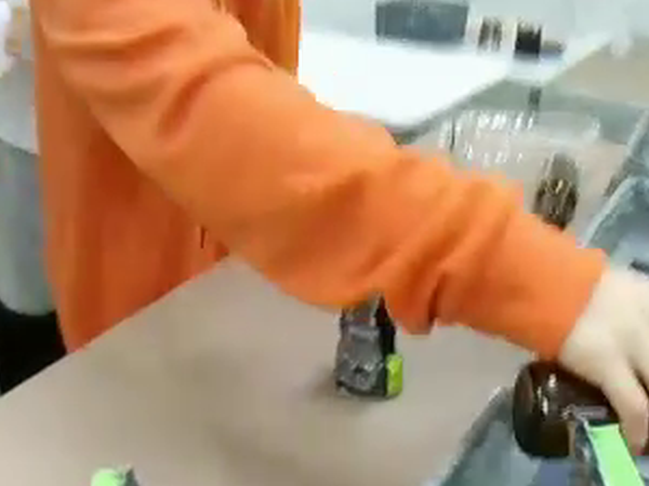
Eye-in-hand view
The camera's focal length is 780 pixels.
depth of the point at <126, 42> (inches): 19
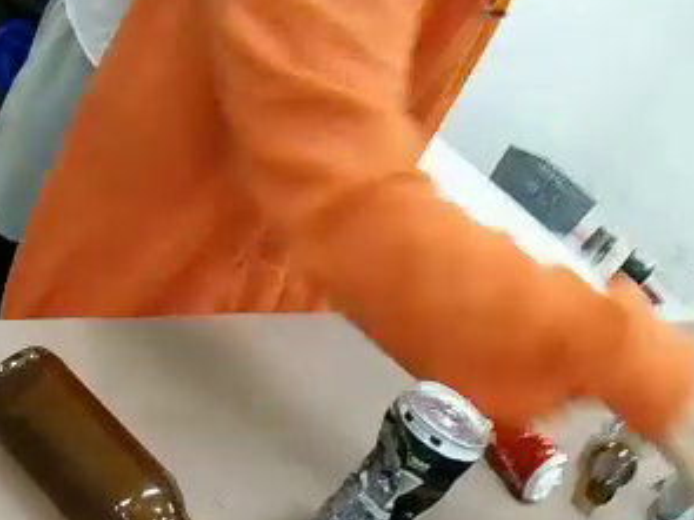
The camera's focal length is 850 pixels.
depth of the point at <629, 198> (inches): 140
